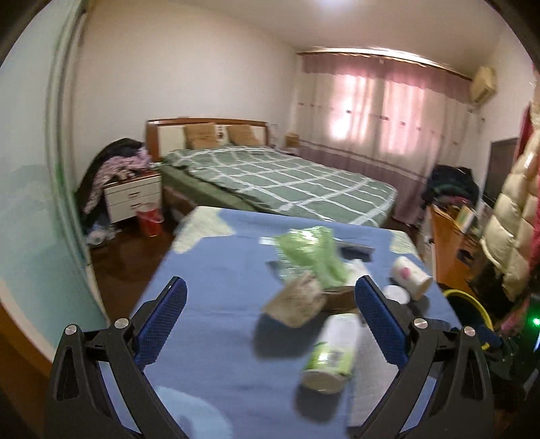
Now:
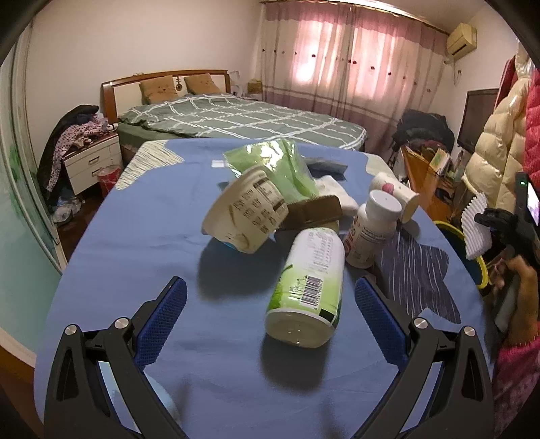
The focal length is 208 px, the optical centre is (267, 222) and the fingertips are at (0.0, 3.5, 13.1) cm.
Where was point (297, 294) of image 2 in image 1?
[325, 361]
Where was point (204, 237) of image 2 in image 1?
[257, 311]
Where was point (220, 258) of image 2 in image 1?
[270, 329]
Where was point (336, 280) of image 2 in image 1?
[354, 353]
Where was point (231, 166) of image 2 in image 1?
[278, 249]
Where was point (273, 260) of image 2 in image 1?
[308, 334]
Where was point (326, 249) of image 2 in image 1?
[348, 331]
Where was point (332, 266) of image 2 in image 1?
[351, 343]
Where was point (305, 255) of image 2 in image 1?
[333, 335]
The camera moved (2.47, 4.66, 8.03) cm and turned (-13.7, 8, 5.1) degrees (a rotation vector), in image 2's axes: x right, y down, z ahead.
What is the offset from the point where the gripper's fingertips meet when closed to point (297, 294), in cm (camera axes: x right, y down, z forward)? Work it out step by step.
In image 1: (325, 361)
Lens distortion: too large to triangulate
Depth ~ 13.0 cm
Right of the camera ~ 2.0 cm
Down from the camera ~ 4.7 cm
From the fingertips = (right, down, depth) - fingertips = (2.0, 4.7, 13.0) - (0.0, 3.5, 13.1) = (2.0, 1.2, -0.1) cm
If I closed now, would that point be between the fingertips? maybe
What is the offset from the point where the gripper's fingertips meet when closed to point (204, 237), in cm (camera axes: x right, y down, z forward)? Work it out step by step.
In image 1: (257, 311)
Lens distortion: too large to triangulate
Depth ~ 23.8 cm
Right of the camera ~ -7.5 cm
Down from the camera ~ 1.8 cm
From the fingertips = (right, down, depth) - fingertips = (-7.5, 1.8, 23.8) - (0.0, 3.5, 13.1) = (-7.5, -1.7, 10.7) cm
If I closed now, would that point be between the fingertips? no
